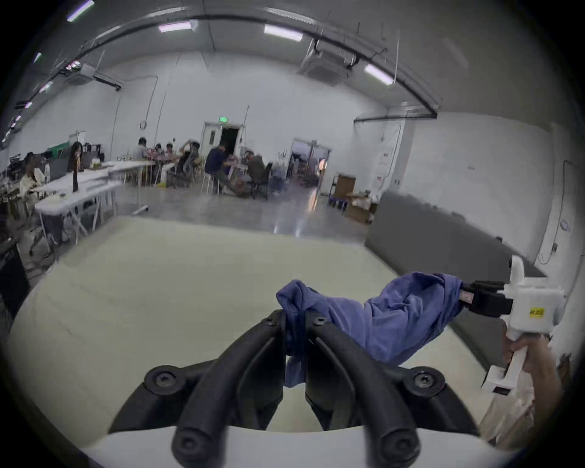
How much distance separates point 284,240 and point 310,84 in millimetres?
7266

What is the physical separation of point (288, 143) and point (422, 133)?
5.902 m

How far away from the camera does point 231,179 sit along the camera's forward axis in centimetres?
371.5

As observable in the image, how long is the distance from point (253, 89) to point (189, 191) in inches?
182.06

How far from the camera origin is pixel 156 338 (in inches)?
12.58

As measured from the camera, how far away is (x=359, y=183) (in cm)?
746.5

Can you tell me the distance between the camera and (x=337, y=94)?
5534 millimetres

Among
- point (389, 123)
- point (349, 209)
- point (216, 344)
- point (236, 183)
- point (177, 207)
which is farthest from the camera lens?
point (389, 123)

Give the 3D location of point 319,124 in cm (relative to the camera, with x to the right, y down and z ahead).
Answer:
(108.3, -441.0, 602.7)

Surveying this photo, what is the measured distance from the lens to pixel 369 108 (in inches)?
234.75

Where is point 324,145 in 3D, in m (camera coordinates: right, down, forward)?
(1.279, -3.647, 6.440)

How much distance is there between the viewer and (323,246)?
1157 millimetres

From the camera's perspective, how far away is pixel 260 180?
3879 millimetres

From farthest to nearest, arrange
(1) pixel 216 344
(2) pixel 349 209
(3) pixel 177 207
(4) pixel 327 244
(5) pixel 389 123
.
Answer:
1. (5) pixel 389 123
2. (2) pixel 349 209
3. (3) pixel 177 207
4. (4) pixel 327 244
5. (1) pixel 216 344

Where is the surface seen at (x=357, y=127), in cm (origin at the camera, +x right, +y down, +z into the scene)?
(281.6, -466.6, 632.9)

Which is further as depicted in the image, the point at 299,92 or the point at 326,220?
the point at 299,92

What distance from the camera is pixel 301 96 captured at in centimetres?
534.7

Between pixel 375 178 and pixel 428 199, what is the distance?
8.939ft

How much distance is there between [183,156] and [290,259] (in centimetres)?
409.9

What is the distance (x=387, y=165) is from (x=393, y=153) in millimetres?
635

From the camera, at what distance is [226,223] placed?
2.386 meters

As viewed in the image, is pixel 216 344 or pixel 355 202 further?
pixel 355 202

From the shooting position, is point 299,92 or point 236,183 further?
point 299,92
